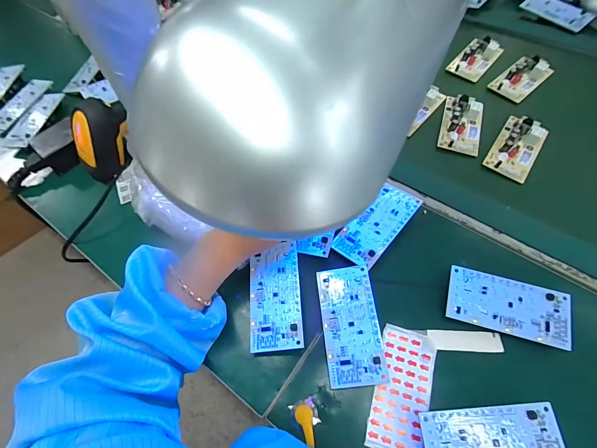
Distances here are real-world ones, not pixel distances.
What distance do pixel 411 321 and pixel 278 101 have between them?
0.944 feet

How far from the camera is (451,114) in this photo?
46.9 centimetres

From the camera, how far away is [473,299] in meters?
0.32

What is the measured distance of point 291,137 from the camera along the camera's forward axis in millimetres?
119

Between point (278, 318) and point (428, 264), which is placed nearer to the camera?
point (278, 318)

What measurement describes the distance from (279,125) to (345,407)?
27.9 cm

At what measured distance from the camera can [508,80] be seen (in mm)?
500

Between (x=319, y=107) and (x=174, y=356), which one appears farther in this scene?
(x=174, y=356)

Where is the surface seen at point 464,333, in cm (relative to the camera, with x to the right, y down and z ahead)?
(17.0, 11.3, 32.2)

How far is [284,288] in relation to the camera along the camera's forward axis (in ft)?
1.11

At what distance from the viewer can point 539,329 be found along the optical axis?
1.009 ft

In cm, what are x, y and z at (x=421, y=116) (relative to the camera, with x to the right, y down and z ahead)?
(18.7, -16.3, 47.9)

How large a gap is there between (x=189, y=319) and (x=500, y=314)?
0.30m

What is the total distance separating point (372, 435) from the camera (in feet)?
0.94

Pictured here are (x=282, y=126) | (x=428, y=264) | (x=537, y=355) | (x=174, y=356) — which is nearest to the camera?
(x=282, y=126)

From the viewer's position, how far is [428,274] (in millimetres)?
377

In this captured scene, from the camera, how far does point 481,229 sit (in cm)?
37.8

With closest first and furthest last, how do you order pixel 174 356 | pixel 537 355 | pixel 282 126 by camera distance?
1. pixel 282 126
2. pixel 174 356
3. pixel 537 355

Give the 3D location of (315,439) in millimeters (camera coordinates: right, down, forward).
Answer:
(16, 195, 285)

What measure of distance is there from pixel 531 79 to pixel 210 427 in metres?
1.02

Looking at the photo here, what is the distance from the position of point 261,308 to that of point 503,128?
42.4 cm

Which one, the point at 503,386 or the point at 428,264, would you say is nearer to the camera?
the point at 503,386

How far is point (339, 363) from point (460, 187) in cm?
29.9
